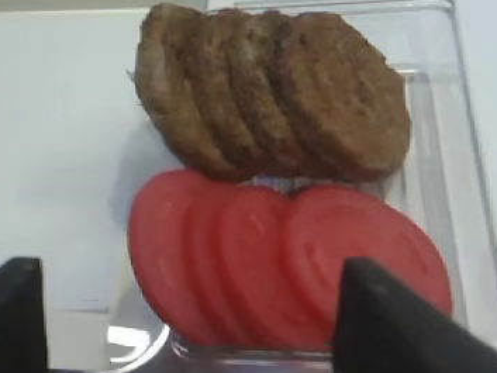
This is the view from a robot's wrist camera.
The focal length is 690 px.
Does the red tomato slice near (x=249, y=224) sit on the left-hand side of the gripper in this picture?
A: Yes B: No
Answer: B: No
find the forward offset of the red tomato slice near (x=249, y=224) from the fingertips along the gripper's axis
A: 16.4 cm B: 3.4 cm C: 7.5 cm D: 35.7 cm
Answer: A: 16.4 cm
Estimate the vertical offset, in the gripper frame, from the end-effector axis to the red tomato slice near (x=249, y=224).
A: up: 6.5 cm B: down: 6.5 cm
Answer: B: down: 6.5 cm
